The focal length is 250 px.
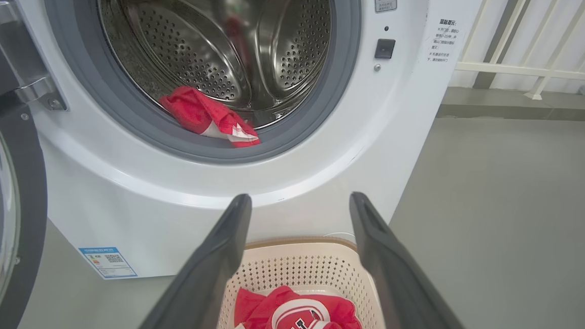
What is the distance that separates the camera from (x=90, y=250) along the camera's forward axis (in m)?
0.449

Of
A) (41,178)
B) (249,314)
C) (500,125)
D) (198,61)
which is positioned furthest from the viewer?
(500,125)

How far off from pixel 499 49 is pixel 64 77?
1798 millimetres

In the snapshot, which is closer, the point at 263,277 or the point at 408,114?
the point at 408,114

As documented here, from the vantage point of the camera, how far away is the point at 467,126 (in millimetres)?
1234

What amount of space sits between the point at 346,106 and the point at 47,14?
14.04 inches

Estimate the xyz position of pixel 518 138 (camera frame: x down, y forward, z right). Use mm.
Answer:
(-131, 1148, 1106)

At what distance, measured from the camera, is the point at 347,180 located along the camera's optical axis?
0.413 m

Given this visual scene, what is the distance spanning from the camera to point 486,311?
50.2 centimetres

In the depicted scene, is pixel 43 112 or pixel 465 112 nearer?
pixel 43 112

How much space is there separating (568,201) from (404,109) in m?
0.966

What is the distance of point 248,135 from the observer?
0.382m

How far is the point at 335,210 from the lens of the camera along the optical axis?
0.455 meters

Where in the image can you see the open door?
(6, 222)

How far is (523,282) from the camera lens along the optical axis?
558 millimetres

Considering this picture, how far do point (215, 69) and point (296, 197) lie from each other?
42.5 cm

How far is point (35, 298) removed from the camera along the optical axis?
499 millimetres

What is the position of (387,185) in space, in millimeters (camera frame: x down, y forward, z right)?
(39, 431, 169)
